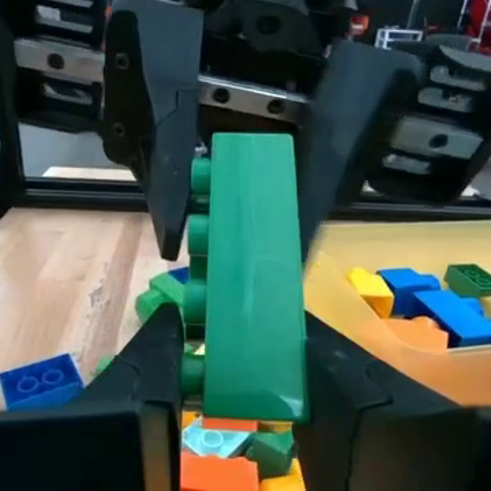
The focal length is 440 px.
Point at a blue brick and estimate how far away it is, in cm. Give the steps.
Pixel: (41, 383)
Edge pixels: (3, 396), (80, 374)
Span in pixels = √((80 - 3)² + (396 - 374)²) = 80 px
Actual span ≈ 4.9 cm
Distance from the camera = focal length · actual span / span in pixels = 440 · 4.9 / 80 = 26.9 cm
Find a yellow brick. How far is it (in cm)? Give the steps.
Pixel: (371, 287)
Edge pixels: (356, 267), (390, 311)
Span in pixels = √((390 - 356)² + (311 - 267)²) = 56 px
Actual span ≈ 5.2 cm
Distance from the camera = focal length · actual span / span in pixels = 440 · 5.2 / 56 = 40.9 cm
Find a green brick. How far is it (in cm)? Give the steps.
Pixel: (257, 329)
Edge pixels: (207, 277), (302, 277)
Span in pixels = 302 - 207 = 95 px
Actual span ≈ 1.8 cm
Distance from the camera = focal length · actual span / span in pixels = 440 · 1.8 / 95 = 8.3 cm
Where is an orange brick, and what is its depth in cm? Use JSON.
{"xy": [210, 472], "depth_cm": 22.2}
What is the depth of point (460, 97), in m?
0.154
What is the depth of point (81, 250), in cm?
49.7
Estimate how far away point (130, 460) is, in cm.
3.8
